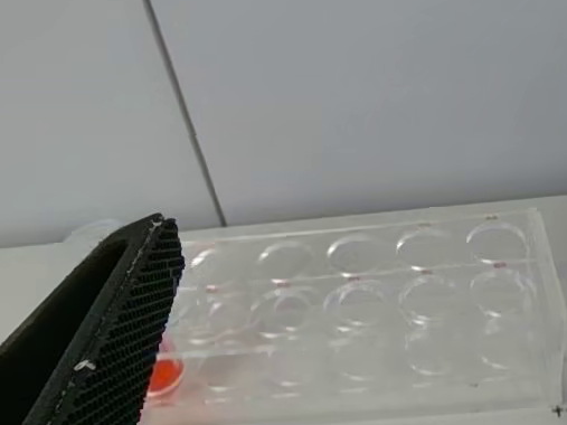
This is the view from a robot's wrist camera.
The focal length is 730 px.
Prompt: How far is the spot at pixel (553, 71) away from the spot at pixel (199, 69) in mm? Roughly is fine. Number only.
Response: 221

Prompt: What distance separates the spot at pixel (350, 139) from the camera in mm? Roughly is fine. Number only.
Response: 490

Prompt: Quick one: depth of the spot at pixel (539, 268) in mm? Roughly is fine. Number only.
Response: 359

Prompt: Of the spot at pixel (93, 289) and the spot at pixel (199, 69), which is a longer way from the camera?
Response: spot at pixel (199, 69)

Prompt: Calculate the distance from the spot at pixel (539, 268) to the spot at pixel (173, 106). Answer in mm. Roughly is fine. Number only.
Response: 255

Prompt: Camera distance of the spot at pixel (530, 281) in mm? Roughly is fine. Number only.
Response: 371

